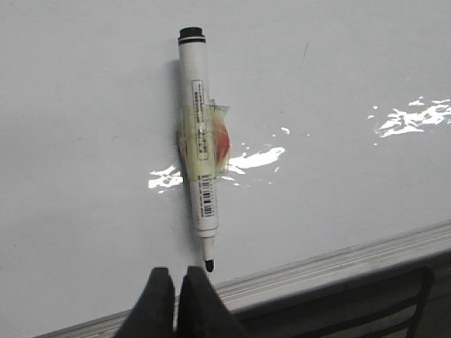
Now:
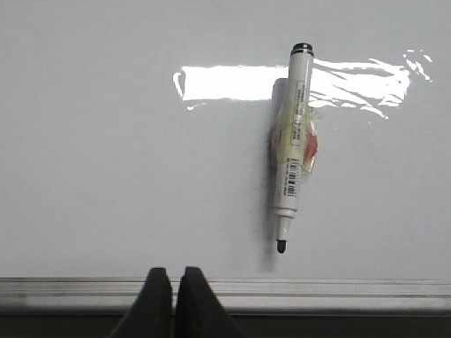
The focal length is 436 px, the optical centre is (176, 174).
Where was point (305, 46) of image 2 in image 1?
[194, 32]
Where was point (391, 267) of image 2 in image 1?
[319, 243]
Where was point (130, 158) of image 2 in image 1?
[30, 205]
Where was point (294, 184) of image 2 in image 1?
[210, 203]
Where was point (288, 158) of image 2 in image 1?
[198, 175]
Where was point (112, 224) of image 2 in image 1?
[32, 280]
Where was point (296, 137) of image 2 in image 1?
[203, 149]
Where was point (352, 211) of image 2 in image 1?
[276, 197]
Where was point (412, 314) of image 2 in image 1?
[342, 284]
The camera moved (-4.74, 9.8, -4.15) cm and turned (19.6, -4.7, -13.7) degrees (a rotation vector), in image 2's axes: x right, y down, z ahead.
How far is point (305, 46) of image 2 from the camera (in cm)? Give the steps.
In image 1: (194, 32)
Lens distortion: small
With the camera's turn undone = (194, 32) rotated by (-19.6, 4.7, 13.7) degrees = (243, 196)
Disparity in y = 196 - 46 = 150 px
Pixels from centre = 196 - 174 = 22 px
Depth = (focal length × move down - pixels from centre × move ahead) / disparity = (436 × 9.8 - 22 × (-4.15)) / 150 = (4272.8 - (-91.3)) / 150 = 4364.1 / 150 = 29.1 cm
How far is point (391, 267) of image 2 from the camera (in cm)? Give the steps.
In image 1: (319, 243)
Lens distortion: small
With the camera's turn undone = (319, 243) rotated by (-19.6, 4.7, 13.7) degrees = (339, 461)
Disparity in y = 461 - 267 = 194 px
Pixels from centre = 461 - 174 = 287 px
Depth = (focal length × move down - pixels from centre × move ahead) / disparity = (436 × 9.8 - 287 × (-4.15)) / 194 = (4272.8 - (-1191.05)) / 194 = 5463.85 / 194 = 28.2 cm
